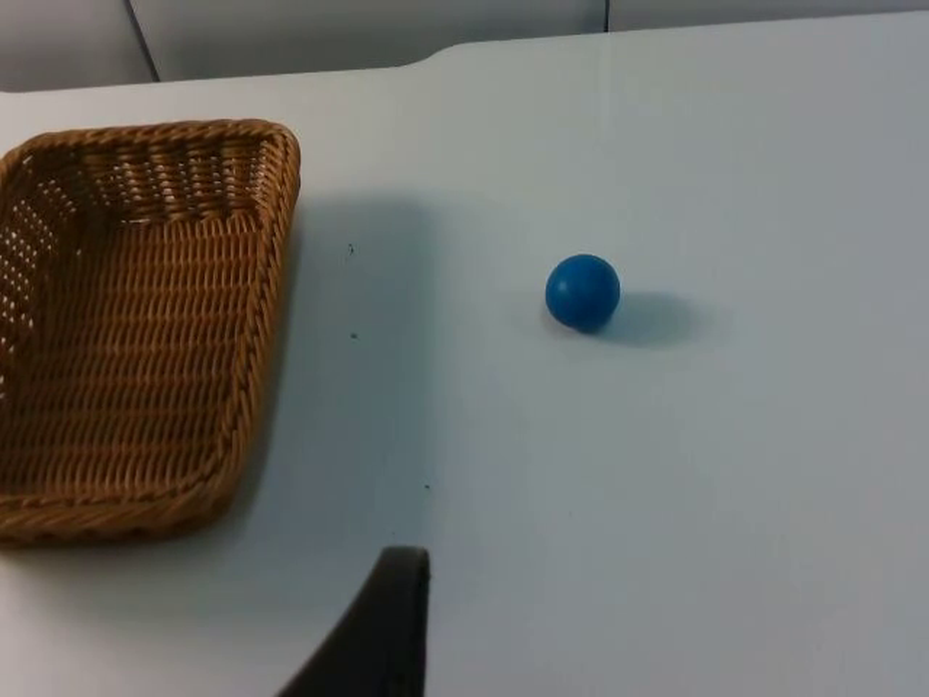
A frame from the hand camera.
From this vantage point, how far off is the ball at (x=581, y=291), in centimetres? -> 48.5 centimetres.
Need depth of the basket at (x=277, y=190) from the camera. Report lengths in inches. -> 20.0 inches.
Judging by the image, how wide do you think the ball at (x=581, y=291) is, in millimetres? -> 42 millimetres.
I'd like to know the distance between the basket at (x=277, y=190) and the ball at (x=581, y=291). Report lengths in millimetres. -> 182 millimetres.
